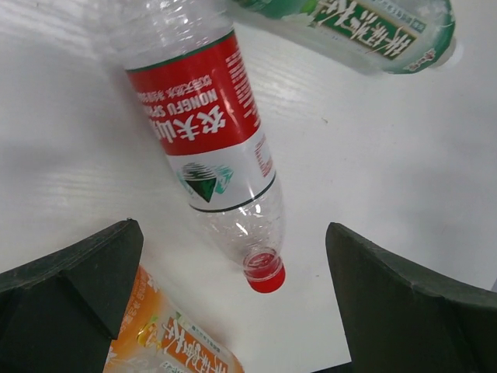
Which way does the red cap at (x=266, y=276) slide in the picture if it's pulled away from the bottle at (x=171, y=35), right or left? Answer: right
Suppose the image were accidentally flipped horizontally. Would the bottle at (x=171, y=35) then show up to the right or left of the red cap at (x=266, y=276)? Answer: right
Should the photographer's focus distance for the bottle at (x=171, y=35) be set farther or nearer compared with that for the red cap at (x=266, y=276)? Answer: nearer
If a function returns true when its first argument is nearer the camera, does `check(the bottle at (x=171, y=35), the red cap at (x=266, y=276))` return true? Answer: yes
